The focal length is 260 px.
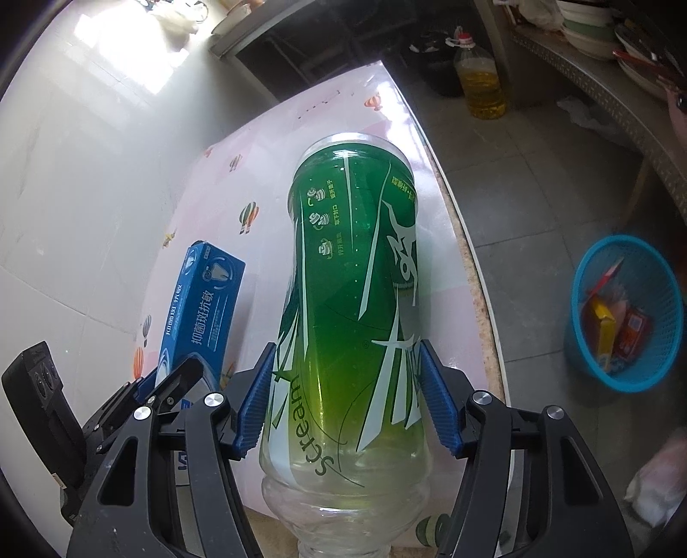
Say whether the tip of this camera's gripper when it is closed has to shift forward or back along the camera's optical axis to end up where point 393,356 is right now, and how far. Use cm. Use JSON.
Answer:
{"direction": "back", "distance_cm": 3.4}

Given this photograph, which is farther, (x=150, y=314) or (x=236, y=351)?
(x=150, y=314)

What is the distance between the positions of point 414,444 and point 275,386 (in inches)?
2.26

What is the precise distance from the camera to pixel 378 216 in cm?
11.7

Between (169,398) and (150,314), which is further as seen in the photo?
(150,314)

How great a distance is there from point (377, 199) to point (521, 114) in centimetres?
102.1

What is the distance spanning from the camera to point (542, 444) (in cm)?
5.0

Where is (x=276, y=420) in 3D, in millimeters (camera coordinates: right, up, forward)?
(-28, -51, 85)

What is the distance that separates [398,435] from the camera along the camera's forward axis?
0.274 ft

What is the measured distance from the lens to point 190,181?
1.859 ft

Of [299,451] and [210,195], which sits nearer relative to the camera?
[299,451]

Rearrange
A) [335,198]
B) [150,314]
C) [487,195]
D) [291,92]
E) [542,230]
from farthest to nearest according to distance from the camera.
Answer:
[291,92]
[487,195]
[542,230]
[150,314]
[335,198]

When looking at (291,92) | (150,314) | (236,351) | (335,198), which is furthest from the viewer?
(291,92)

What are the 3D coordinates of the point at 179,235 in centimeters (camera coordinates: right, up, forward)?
(-33.4, 9.1, 42.9)

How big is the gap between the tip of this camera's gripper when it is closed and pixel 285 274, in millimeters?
110

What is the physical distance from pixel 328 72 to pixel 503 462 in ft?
5.513

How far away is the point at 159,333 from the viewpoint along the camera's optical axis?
32.3 centimetres

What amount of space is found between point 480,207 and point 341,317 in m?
0.701

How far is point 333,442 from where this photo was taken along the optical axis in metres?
0.078

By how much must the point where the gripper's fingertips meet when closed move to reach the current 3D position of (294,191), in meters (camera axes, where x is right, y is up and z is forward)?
(-0.032, 0.086, 0.007)

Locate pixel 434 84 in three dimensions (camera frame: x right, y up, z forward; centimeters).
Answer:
(35.3, 85.0, 85.2)

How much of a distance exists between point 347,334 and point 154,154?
0.768 meters

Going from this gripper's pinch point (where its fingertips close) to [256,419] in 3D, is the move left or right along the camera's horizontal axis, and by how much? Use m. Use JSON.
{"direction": "left", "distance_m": 0.034}

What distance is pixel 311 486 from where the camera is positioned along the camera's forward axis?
72 millimetres

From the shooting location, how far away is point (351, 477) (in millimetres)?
72

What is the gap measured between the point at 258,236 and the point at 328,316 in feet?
0.641

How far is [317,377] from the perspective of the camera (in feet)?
0.294
